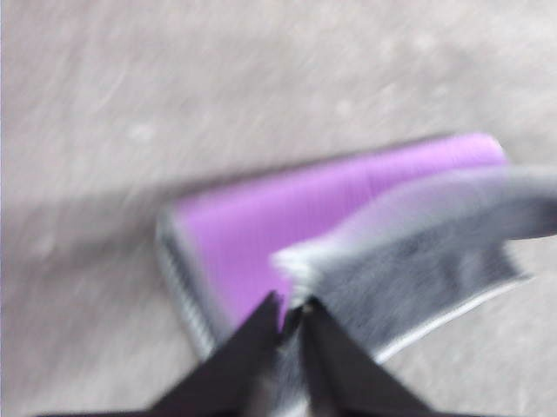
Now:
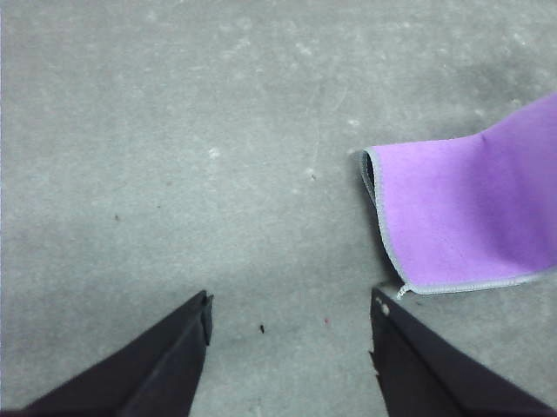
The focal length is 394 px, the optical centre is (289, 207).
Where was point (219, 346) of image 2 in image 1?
out of view
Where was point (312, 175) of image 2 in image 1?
[51, 254]
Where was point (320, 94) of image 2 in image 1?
[76, 69]
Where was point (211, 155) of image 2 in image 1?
out of view
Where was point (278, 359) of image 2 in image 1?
out of view
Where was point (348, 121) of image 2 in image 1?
[133, 128]
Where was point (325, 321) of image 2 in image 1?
out of view
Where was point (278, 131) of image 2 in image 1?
out of view
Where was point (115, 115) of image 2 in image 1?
out of view
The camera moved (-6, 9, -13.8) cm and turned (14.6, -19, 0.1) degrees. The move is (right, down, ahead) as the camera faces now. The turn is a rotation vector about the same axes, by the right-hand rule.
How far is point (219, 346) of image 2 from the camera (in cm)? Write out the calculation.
Match in image 1: out of view, so can't triangulate
Estimated depth ≈ 24.9 cm
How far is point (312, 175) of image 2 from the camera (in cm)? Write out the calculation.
Match in image 1: (51, 254)
Lens distortion: small
Without the rotation = (51, 254) rotated by (-14.6, 19, -0.1) degrees = (196, 349)
Shift in y = 349 - 175 = 174 px
Pixels from centre = 349 - 207 = 142 px
Depth = (focal length × move down - pixels from centre × move ahead) / shift = (394 × 9 - 142 × (-13.8)) / 174 = (3546 - (-1959.6)) / 174 = 5505.6 / 174 = 31.6 cm
